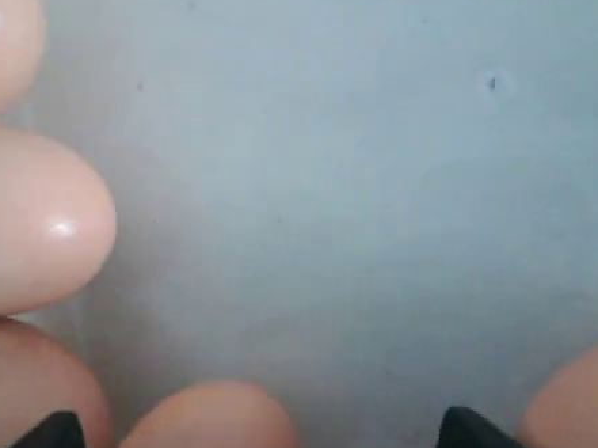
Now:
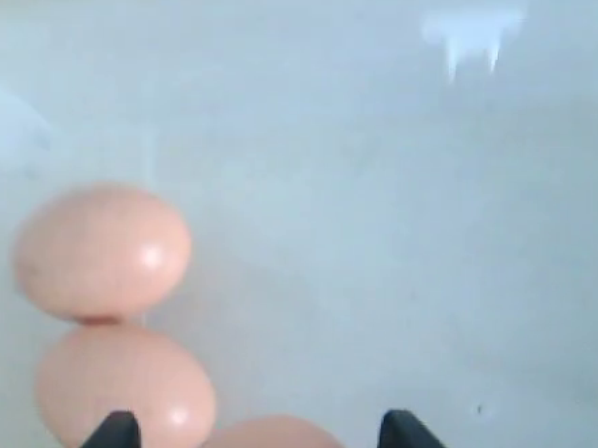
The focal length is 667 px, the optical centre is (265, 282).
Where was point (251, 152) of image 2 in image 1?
out of view
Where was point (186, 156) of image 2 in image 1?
out of view
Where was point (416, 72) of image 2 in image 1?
out of view
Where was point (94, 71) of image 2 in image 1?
out of view
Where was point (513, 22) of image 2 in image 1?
out of view
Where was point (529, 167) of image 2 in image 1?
out of view
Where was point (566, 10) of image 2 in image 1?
out of view
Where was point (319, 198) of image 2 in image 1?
out of view
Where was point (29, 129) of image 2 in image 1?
out of view
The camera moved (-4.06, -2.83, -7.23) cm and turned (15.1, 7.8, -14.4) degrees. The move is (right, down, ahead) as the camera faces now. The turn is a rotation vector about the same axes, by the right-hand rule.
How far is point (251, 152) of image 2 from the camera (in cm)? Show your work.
Same point in image 1: out of view, so can't triangulate
Depth by eye ≈ 26.1 cm
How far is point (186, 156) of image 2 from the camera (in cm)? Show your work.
Same point in image 1: out of view, so can't triangulate
Depth by eye ≈ 26.8 cm
